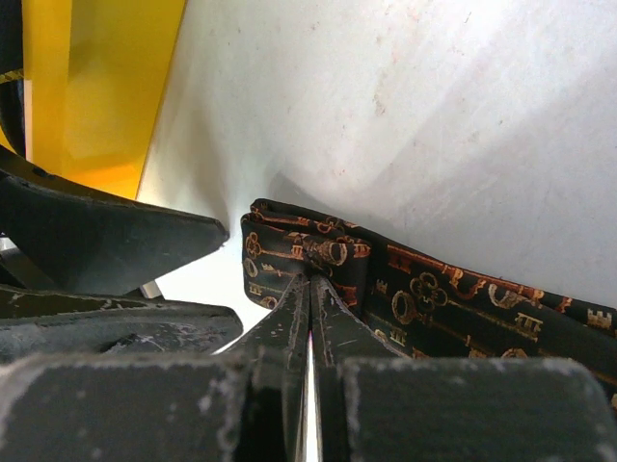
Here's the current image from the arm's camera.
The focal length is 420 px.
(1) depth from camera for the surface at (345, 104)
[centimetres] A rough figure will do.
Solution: 13 cm, roughly.
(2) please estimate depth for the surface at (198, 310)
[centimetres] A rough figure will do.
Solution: It's roughly 14 cm from the lens.
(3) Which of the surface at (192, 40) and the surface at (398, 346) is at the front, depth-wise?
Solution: The surface at (398, 346) is nearer the lens.
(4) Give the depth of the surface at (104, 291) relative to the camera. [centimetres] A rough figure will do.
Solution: It's 20 cm away.
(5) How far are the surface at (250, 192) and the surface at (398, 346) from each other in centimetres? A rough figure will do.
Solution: It comes to 9 cm.
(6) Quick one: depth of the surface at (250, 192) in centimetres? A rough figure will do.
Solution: It's 18 cm away.
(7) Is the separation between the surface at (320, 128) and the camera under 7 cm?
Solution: Nope.
